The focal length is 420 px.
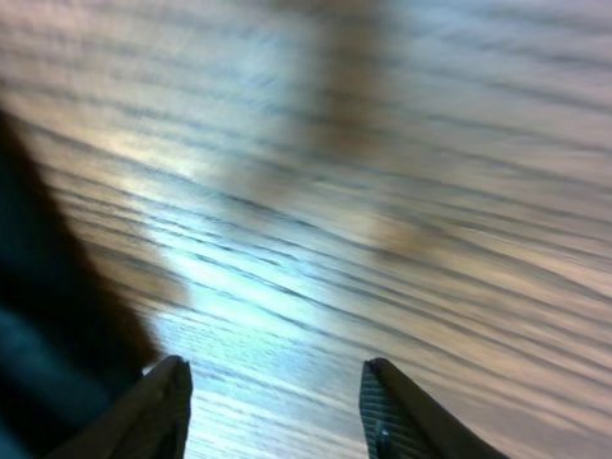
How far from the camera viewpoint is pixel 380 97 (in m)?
0.099

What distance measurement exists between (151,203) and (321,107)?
54 millimetres

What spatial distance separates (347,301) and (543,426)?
0.081 m

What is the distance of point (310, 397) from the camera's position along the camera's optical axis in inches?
5.59

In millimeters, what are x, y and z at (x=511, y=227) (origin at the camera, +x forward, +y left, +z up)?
(112, -53, 1)

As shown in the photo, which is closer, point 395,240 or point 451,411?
point 395,240

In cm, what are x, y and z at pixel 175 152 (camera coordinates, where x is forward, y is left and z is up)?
(10.7, 3.5, 2.0)

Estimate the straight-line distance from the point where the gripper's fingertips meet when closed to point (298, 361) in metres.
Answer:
0.042

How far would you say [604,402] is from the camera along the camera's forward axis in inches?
5.34

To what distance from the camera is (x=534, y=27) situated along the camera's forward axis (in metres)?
0.092

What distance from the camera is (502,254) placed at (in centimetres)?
11.5

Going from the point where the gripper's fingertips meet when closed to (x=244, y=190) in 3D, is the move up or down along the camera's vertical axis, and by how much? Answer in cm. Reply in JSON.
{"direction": "up", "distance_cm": 4.5}

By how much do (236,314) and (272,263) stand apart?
0.022m

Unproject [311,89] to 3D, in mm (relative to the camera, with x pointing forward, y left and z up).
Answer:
(99, -1, 33)

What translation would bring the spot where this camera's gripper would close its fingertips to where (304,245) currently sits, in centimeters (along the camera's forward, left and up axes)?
(2.2, -0.7, 3.0)

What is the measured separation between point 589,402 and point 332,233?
0.326ft

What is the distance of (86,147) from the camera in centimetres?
10.7

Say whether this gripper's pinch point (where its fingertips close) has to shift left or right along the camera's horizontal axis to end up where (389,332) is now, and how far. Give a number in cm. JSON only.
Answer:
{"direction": "right", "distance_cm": 3.3}

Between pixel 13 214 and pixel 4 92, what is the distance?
3.4 cm

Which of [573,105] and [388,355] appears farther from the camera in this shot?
[388,355]

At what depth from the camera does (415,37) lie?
0.306 ft

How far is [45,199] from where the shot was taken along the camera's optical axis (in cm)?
11.5

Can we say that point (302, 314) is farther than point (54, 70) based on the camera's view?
Yes

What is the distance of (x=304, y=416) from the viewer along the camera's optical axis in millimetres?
146

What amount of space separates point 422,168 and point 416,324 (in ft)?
0.159
